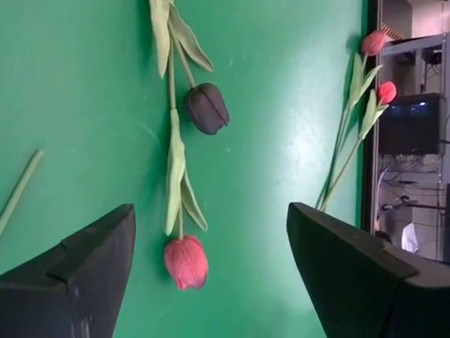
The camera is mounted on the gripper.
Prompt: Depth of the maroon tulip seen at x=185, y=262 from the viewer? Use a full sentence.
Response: The maroon tulip seen at x=185, y=262 is at a depth of 269 mm.

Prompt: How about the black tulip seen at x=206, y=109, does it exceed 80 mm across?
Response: Nope

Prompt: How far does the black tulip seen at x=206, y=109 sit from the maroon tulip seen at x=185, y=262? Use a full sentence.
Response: The segment joining the maroon tulip seen at x=185, y=262 and the black tulip seen at x=206, y=109 has a length of 136 mm.

